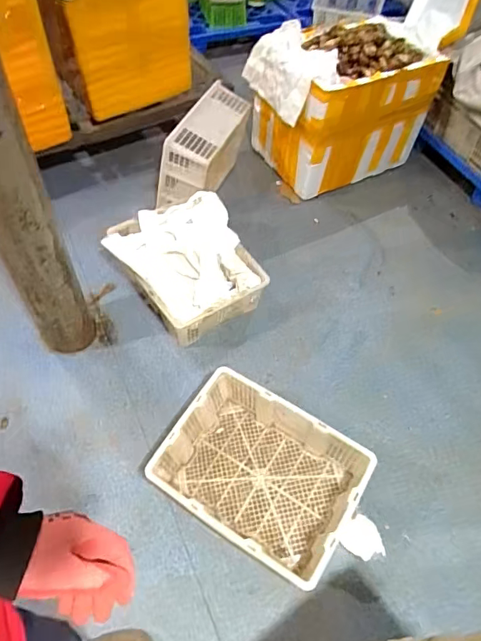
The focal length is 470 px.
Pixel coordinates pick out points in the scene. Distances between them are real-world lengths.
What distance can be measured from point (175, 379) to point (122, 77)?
1194mm

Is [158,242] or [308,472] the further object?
[158,242]

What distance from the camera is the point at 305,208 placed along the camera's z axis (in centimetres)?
189.3

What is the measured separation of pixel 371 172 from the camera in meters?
1.990

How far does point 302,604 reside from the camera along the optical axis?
1116 millimetres

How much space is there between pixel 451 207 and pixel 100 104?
1458 millimetres

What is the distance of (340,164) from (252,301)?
70.6 cm

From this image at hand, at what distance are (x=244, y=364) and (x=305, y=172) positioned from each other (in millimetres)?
848

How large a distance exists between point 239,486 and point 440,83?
1600 millimetres

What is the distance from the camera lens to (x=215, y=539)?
1217mm

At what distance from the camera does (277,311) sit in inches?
63.59

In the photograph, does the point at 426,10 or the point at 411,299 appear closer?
the point at 411,299

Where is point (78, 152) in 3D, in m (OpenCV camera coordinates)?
(-0.673, -0.696, 1.954)

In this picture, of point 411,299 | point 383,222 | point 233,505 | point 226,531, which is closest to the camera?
point 226,531

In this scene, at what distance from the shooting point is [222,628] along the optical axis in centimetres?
109.9

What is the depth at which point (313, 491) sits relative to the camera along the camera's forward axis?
123.7 centimetres

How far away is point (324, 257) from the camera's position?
176.8cm

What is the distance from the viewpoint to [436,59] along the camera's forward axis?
1.787 meters

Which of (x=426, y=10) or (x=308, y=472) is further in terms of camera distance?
(x=426, y=10)

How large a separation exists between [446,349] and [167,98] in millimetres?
1448

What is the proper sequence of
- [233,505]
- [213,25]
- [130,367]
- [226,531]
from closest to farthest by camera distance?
[226,531], [233,505], [130,367], [213,25]

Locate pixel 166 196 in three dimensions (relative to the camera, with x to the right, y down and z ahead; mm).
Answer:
(-275, -460, 1747)

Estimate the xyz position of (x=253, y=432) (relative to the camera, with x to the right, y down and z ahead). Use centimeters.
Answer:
(3.6, 31.5, 132.2)
